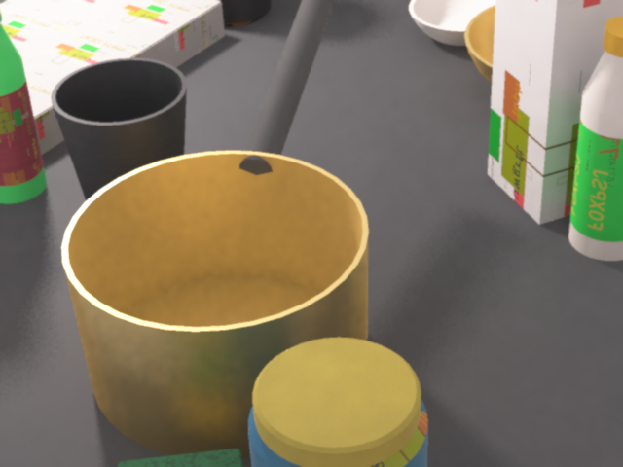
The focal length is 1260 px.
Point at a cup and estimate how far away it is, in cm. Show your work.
Pixel: (115, 102)
Endpoints: (64, 141), (185, 99)
Span in pixels = √((185 - 64)² + (141 - 99)²) = 128 px
True span ≈ 8.3 cm
Depth = focal length · true span / span in pixels = 1260 · 8.3 / 128 = 81.7 cm
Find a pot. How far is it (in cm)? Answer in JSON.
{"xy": [215, 272], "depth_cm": 81.5}
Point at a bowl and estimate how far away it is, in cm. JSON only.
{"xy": [447, 17], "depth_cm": 110.1}
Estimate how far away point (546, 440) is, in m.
0.69
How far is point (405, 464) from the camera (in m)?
0.57
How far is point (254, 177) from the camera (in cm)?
77.4
